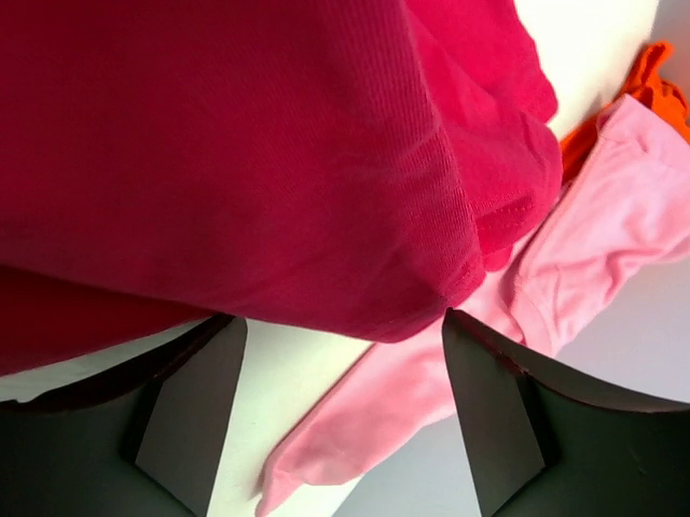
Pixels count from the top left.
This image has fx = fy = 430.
Prompt: Would you say the spot at [617, 319] or the spot at [356, 446] is farther from the camera?
Response: The spot at [617, 319].

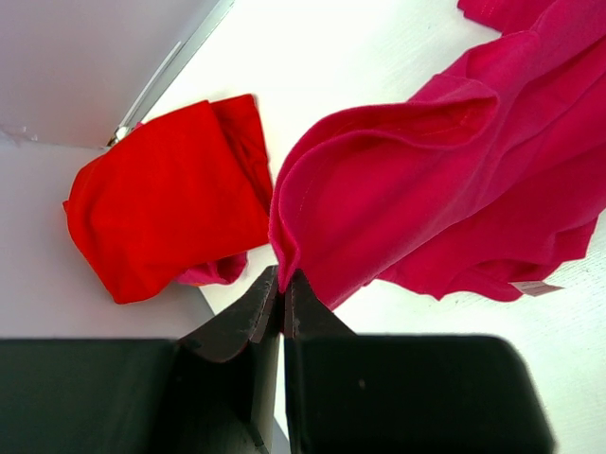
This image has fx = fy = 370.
Prompt: Would you say the spot at [325, 293] or the spot at [154, 27] is farther from the camera?
Response: The spot at [154, 27].

